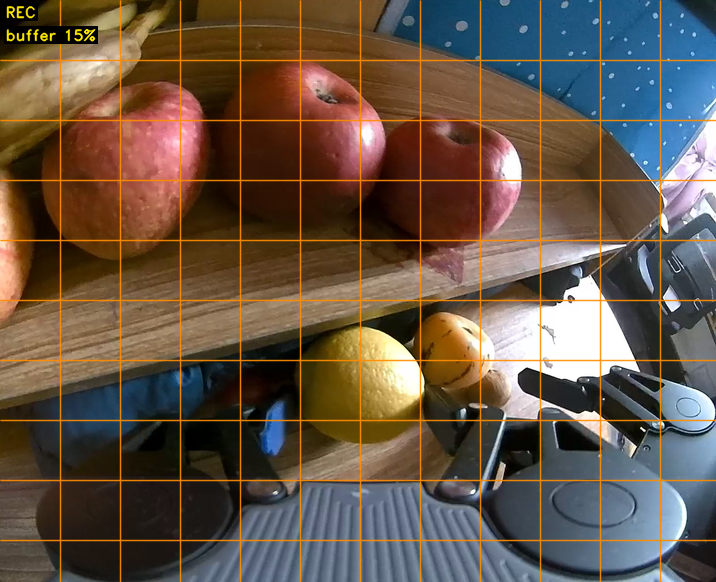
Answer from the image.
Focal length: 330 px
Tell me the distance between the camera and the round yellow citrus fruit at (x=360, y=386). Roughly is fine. roughly 130 millimeters
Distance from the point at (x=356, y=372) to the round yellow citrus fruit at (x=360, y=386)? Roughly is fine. roughly 6 millimeters
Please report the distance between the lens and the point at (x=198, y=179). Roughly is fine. roughly 96 millimeters
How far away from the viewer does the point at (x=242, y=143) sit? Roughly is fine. roughly 96 millimeters
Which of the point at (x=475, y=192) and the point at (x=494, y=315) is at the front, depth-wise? the point at (x=475, y=192)
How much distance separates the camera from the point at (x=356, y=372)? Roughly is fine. roughly 132 millimeters
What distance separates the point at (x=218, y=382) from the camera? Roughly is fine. roughly 132 millimeters
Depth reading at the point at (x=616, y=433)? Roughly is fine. roughly 227 millimeters
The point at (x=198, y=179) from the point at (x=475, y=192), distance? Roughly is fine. roughly 102 millimeters
